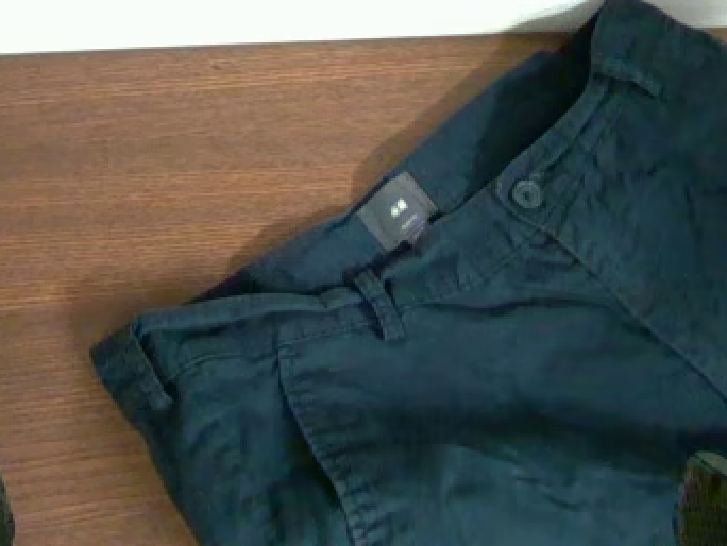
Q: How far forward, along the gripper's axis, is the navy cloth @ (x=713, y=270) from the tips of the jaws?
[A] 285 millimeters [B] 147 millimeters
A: [A] 285 millimeters
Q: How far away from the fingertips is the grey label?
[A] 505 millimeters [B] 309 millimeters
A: [B] 309 millimeters
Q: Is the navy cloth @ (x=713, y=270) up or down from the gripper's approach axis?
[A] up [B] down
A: [B] down
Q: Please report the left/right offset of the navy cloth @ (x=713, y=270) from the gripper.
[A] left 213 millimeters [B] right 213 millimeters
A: [B] right 213 millimeters
